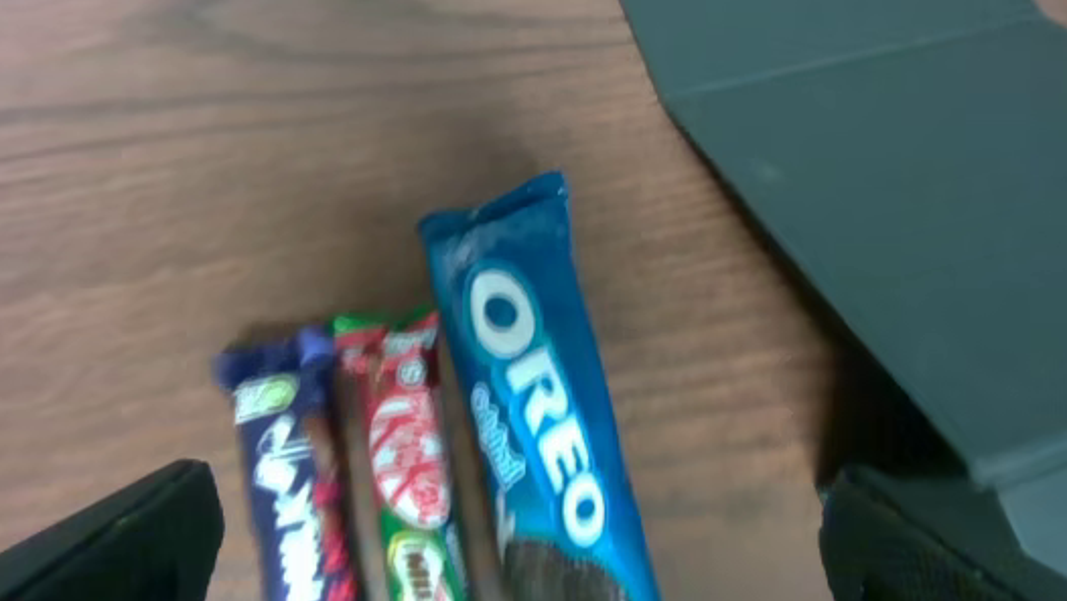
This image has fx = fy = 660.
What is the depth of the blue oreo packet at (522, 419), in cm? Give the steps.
Actual span ≈ 4.3 cm
Opposite edges: (475, 430), (609, 399)
Apparent span = sqrt((609 - 475)^2 + (430 - 399)^2) = 138 px
Distance = focal length * actual span / apparent span = 660 * 4.3 / 138 = 20.6 cm
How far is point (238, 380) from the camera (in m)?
0.214
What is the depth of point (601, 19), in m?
0.298
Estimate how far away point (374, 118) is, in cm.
27.3
